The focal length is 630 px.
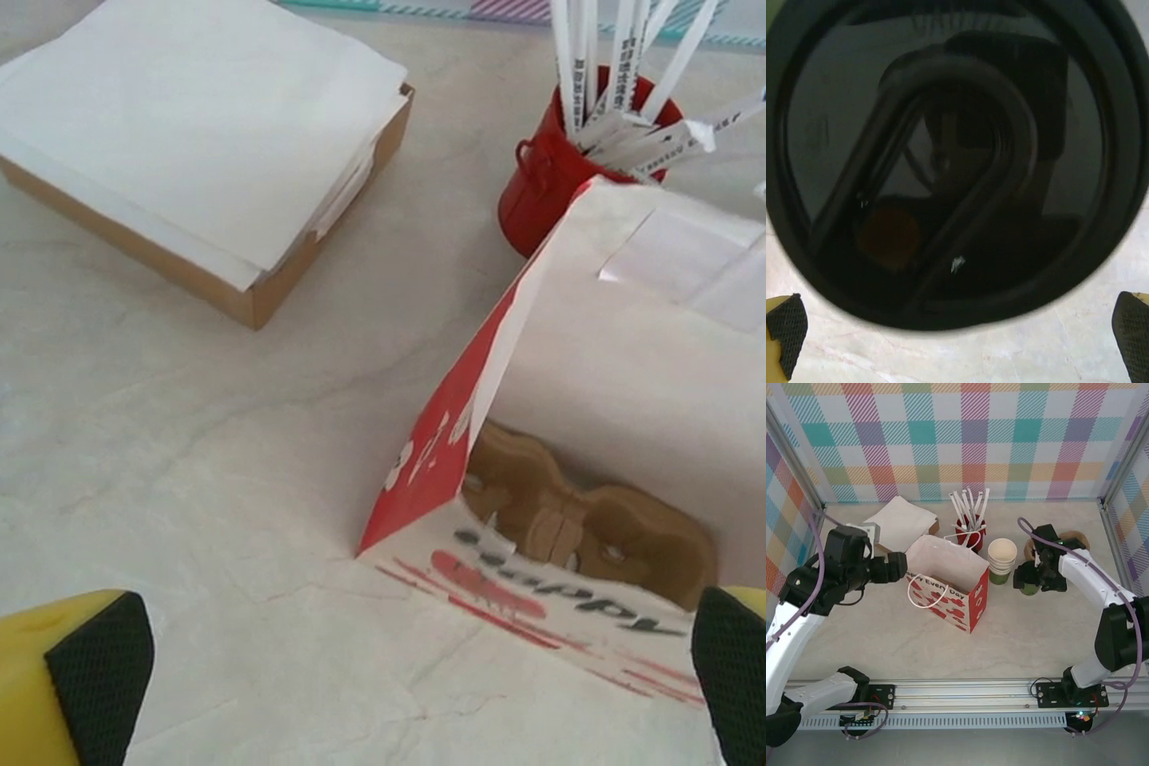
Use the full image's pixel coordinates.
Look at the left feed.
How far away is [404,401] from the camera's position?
0.434m

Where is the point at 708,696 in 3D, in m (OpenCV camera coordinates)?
(0.047, 0.046, 0.088)

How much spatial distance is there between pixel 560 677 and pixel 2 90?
50.0 centimetres

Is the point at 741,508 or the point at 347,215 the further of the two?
the point at 347,215

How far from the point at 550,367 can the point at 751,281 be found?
0.371 feet

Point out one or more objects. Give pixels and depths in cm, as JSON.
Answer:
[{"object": "moulded brown pulp cup carrier", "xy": [586, 527], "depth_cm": 40.2}]

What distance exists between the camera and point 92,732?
0.262 ft

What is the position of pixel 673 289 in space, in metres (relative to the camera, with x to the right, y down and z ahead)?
(0.108, -0.035, 0.226)

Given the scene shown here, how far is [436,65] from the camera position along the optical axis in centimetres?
54.8

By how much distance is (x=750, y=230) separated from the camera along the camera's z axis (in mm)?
196

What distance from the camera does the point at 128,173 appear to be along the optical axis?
389 mm

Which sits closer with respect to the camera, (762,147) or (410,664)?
(410,664)

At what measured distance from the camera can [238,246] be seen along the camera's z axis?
38.3 centimetres

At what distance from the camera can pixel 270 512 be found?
1.291ft

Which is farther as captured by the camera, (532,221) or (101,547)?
(532,221)

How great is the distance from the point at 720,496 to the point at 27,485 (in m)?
0.407

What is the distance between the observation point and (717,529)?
1.245ft

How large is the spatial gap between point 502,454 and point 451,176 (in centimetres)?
24.5
